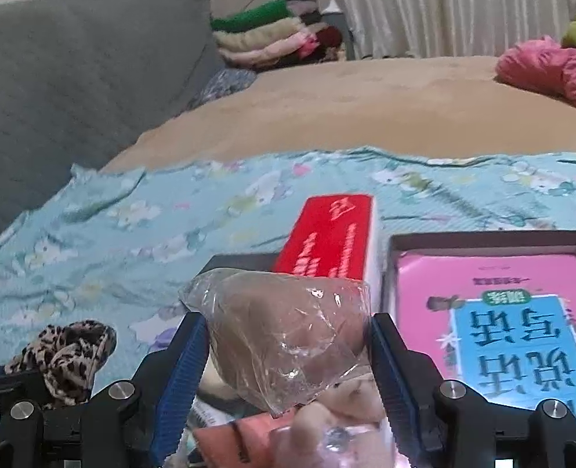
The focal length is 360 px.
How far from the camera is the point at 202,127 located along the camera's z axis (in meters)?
0.95

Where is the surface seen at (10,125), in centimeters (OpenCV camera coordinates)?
(-64.6, -24.8, 61.9)

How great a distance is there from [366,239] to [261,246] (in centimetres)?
20.0

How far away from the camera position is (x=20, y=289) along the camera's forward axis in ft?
1.40

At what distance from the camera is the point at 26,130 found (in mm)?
669

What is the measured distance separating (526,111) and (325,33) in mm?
1763

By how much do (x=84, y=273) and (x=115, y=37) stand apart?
0.98 metres

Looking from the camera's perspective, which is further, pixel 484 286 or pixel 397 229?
pixel 397 229

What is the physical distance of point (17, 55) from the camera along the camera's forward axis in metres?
0.63

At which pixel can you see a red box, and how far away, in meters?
(333, 236), 0.280 meters

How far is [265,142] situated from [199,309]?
2.189ft

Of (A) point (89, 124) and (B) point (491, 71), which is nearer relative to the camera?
(A) point (89, 124)

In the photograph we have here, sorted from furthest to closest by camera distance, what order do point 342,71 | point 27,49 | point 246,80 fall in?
1. point 246,80
2. point 342,71
3. point 27,49

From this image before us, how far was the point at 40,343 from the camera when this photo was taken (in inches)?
5.72

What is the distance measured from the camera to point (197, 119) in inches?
40.81

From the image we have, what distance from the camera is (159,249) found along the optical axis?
47.0 centimetres

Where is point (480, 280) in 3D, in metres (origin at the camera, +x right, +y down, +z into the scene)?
(0.182, 0.045, 0.304)

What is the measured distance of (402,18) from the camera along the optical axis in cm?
226.9

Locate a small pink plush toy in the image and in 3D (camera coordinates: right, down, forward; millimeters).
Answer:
(333, 457), at (23, 114, 156)

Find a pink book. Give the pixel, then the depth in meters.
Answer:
(518, 352), 0.230 meters

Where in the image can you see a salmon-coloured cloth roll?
[234,451]

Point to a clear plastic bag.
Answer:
[281,335]
